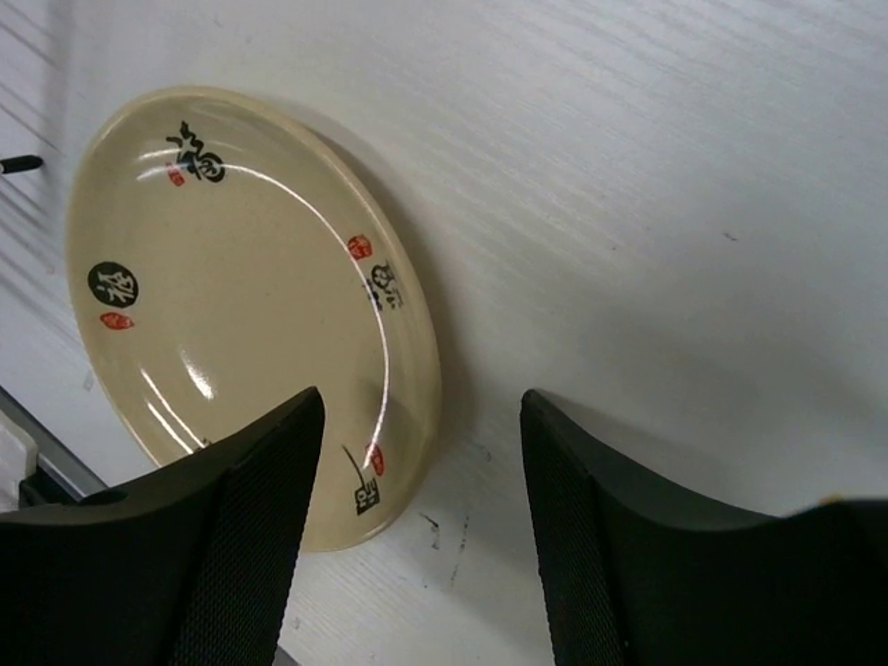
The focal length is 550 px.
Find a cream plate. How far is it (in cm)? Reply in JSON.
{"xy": [236, 292], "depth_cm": 18.4}
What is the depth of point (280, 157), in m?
0.152
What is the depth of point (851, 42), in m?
0.098
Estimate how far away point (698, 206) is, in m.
0.118
